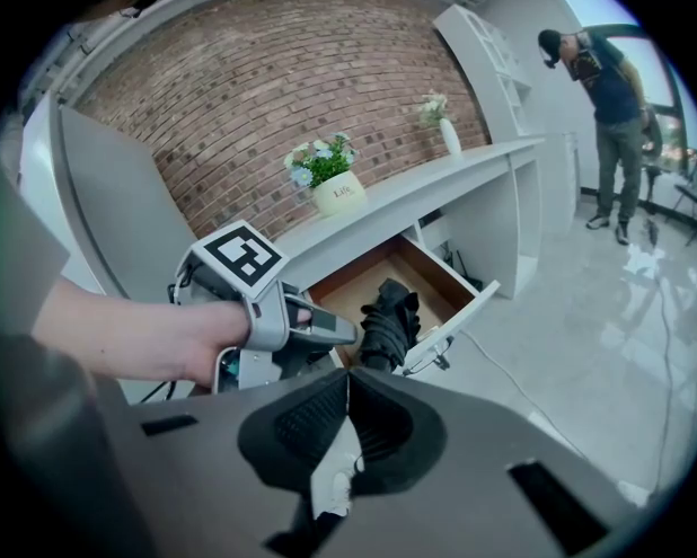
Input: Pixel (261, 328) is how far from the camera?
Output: Pixel (261, 328) lies at roughly 11.3 cm from the camera.
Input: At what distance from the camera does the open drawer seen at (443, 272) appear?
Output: Measured from the camera, the open drawer seen at (443, 272) is 34.0 cm away.
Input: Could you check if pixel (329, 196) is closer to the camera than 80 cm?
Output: yes
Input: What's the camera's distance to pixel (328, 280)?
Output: The estimated depth of pixel (328, 280) from the camera is 48.2 cm.
